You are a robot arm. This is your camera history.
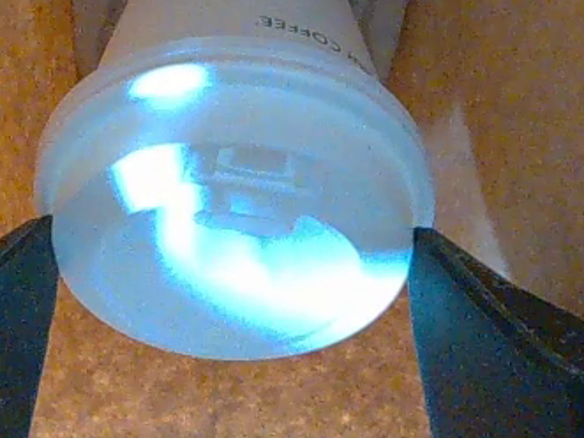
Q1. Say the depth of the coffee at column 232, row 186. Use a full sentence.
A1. The range from the camera to the coffee at column 232, row 186 is 132 mm.

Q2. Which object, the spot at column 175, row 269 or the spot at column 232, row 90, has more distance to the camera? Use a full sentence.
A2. In this photo, of the spot at column 175, row 269 and the spot at column 232, row 90, the more distant one is the spot at column 175, row 269.

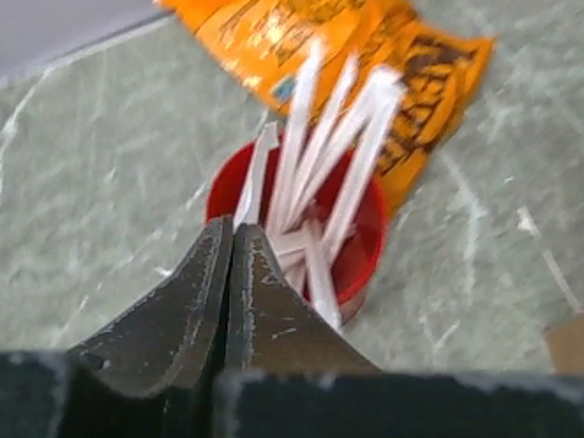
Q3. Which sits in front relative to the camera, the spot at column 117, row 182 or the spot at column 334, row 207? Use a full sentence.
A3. Of the two, the spot at column 117, row 182 and the spot at column 334, row 207, the one nearest the camera is the spot at column 334, row 207.

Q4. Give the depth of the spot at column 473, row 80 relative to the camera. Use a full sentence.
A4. From the look of it, the spot at column 473, row 80 is 542 mm from the camera.

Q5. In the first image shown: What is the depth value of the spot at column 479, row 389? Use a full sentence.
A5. The distance from the camera to the spot at column 479, row 389 comes out to 102 mm.

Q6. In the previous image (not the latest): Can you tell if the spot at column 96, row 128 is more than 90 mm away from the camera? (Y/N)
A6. Y

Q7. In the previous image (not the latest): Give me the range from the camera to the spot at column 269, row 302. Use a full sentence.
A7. The picture puts the spot at column 269, row 302 at a depth of 155 mm.

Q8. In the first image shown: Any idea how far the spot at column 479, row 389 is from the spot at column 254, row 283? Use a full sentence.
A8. The segment joining the spot at column 479, row 389 and the spot at column 254, row 283 has a length of 61 mm.

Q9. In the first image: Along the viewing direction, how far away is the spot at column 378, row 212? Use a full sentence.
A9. The distance from the camera to the spot at column 378, row 212 comes out to 139 mm.

